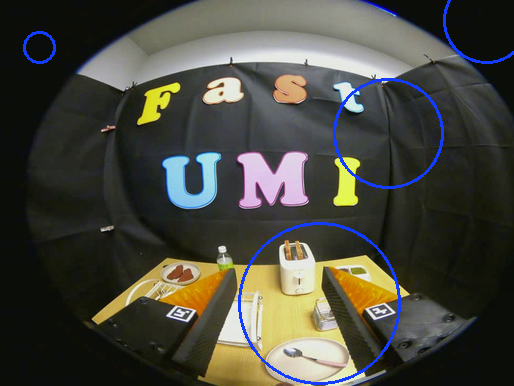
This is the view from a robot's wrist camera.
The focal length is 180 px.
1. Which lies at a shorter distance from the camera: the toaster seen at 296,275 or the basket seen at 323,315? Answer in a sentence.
Weighing the toaster seen at 296,275 against the basket seen at 323,315 for camera distance, the nearer is the basket.
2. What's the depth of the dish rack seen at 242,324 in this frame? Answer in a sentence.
In camera coordinates, the dish rack seen at 242,324 has a depth of 38.6 cm.
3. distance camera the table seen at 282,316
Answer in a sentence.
The z-distance from the camera to the table seen at 282,316 is 43.2 cm.
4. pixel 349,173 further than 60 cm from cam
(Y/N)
Y.
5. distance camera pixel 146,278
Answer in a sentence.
The range from the camera to pixel 146,278 is 61.6 cm.
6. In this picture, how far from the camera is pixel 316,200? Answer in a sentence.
Pixel 316,200 sits 86.1 cm from the camera.
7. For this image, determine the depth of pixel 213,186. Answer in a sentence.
In camera coordinates, pixel 213,186 has a depth of 84.2 cm.
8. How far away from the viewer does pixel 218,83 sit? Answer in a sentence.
Relative to the camera, pixel 218,83 sits at a depth of 79.7 cm.
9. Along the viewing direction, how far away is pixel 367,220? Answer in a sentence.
Pixel 367,220 sits 89.0 cm from the camera.
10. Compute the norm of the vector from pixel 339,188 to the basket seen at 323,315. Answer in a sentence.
The distance from pixel 339,188 to the basket seen at 323,315 is 72.5 cm.
